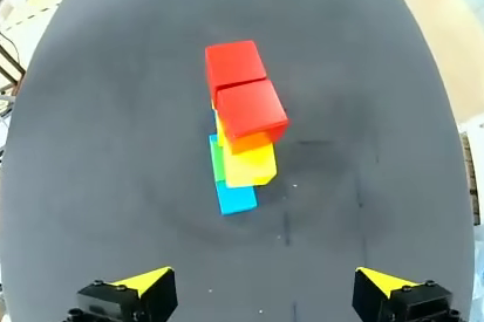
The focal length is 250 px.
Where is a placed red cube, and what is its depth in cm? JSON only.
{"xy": [233, 63], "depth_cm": 12.6}
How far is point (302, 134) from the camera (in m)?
0.255
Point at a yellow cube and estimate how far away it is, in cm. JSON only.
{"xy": [251, 166], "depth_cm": 14.8}
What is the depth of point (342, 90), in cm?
27.5
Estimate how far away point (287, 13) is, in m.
0.286
